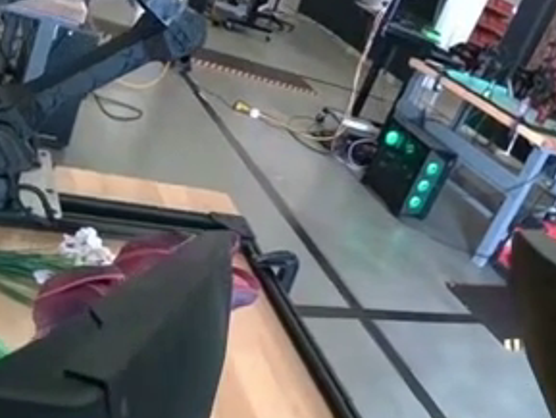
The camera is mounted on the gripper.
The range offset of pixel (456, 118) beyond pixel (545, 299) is 3.76 m.
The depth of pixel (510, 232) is 3.49 m.
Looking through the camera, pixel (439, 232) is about 3.77 m away.
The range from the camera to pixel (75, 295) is 0.25 m.
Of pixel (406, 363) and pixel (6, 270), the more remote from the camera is pixel (406, 363).
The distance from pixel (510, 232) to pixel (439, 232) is 0.44 m.
